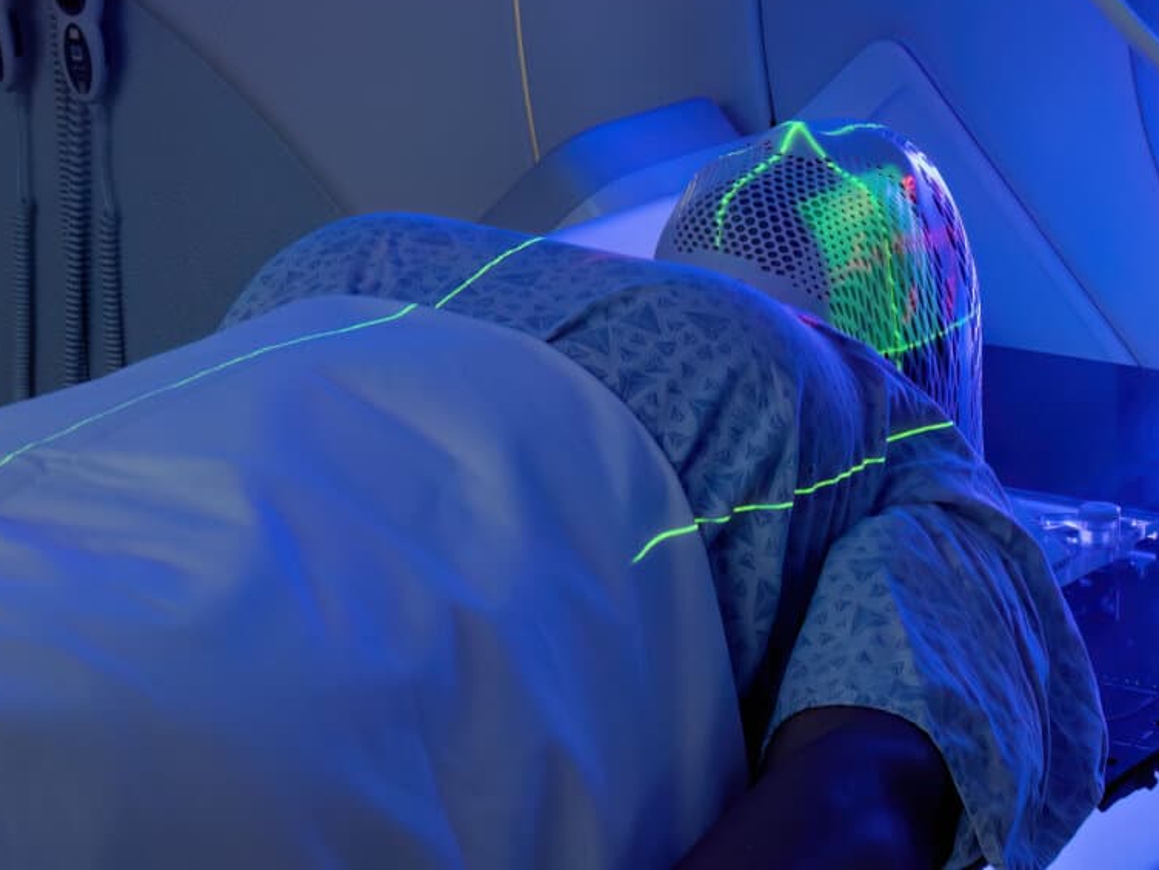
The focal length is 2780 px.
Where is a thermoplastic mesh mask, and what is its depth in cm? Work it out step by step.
Position in the image: (845, 248)
Endpoints: (716, 159), (978, 341)
Size in the image = sqrt((978 - 716)^2 + (341 - 159)^2) = 319 px
Actual size: about 25.0 cm
Depth = focal length * actual size / size in the image = 2780 * 25.0 / 319 = 217.9 cm
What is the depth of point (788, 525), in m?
1.758
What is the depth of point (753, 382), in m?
1.768
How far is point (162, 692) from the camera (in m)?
1.451
